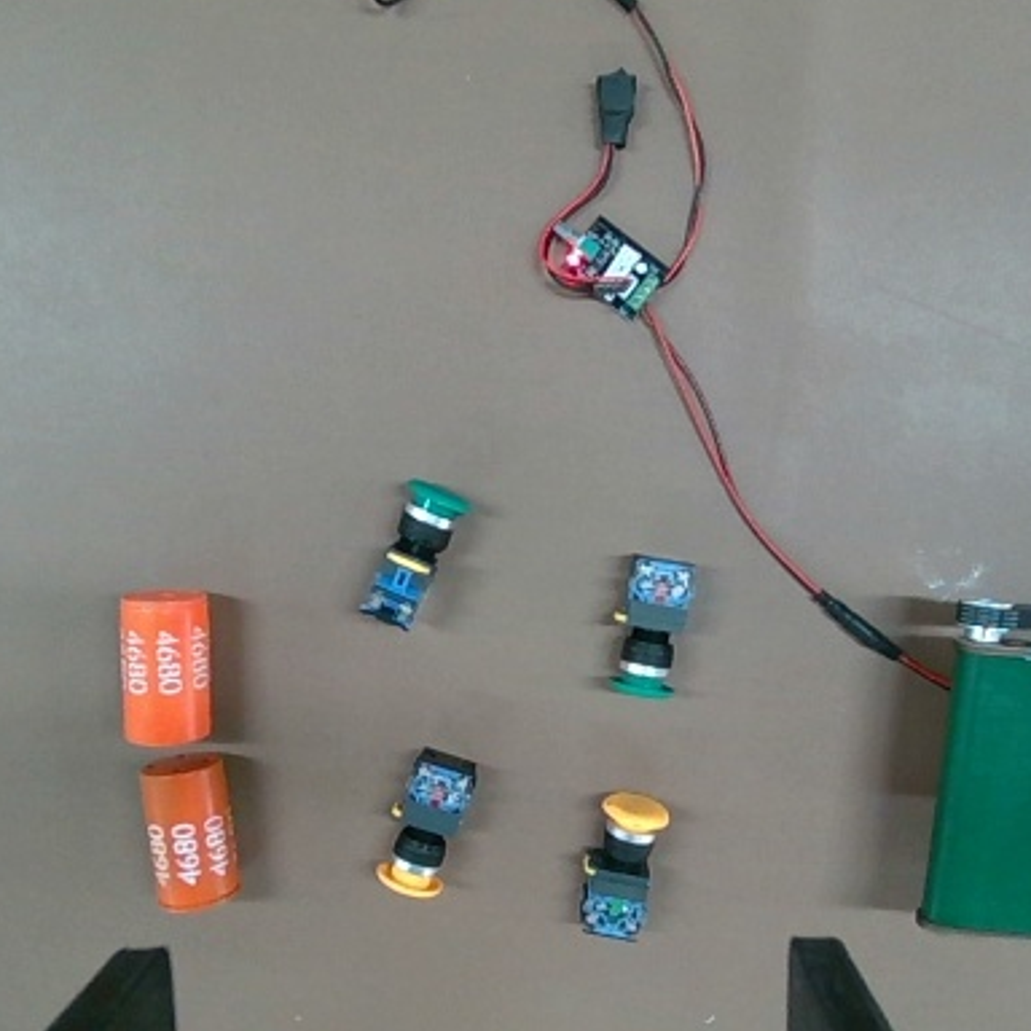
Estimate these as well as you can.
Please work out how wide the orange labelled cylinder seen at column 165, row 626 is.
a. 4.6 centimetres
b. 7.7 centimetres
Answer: a
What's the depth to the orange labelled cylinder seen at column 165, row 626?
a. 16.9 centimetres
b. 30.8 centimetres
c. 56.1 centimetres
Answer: c
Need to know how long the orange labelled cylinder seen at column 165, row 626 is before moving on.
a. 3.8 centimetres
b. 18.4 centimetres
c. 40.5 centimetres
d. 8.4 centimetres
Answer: d
